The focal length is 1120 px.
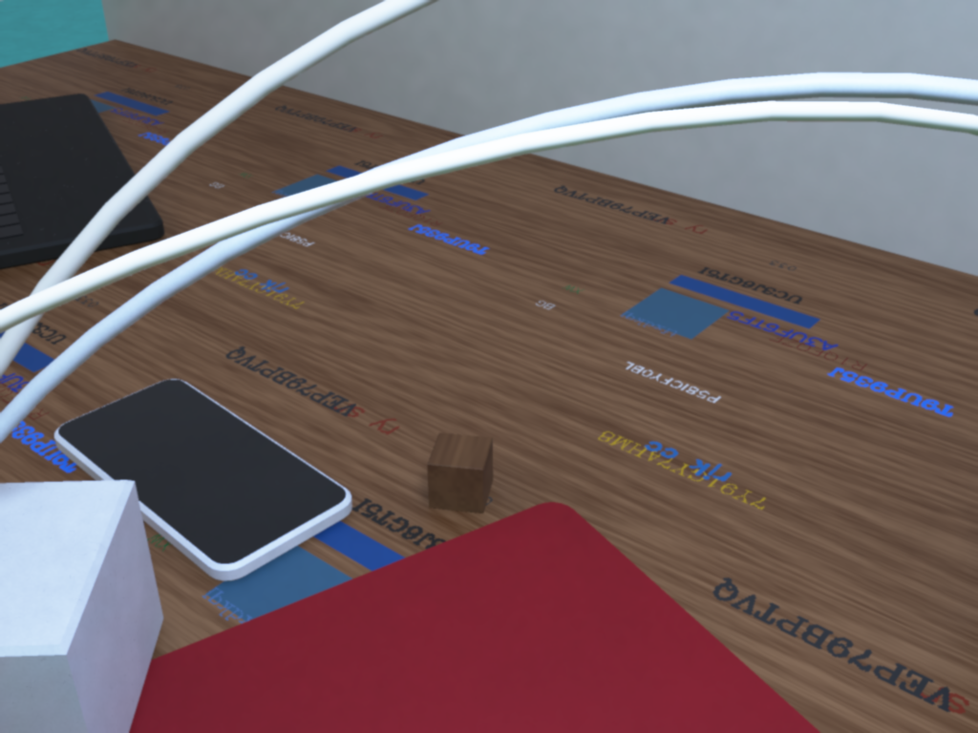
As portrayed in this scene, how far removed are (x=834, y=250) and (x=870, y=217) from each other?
0.03 meters

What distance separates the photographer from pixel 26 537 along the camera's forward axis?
35.4 cm

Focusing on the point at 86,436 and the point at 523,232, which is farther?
the point at 523,232

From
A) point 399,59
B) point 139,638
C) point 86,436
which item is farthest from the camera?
point 399,59

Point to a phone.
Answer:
(205,477)

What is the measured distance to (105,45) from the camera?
3.627 feet

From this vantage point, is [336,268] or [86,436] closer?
[86,436]

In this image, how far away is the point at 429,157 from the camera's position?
0.774 feet

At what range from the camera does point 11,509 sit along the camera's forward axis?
0.37 metres

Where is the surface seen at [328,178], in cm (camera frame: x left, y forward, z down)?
(11.5, 79.8, -13.5)

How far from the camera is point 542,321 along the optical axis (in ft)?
2.02

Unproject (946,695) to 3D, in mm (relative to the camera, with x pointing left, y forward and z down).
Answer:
(-157, 384, 113)

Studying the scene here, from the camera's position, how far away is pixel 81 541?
13.85 inches

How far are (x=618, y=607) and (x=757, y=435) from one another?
13.7cm

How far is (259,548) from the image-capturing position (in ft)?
1.44

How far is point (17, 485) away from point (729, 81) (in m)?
0.26

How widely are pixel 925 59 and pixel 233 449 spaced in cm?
43.4

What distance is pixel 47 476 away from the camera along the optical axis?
0.49 metres
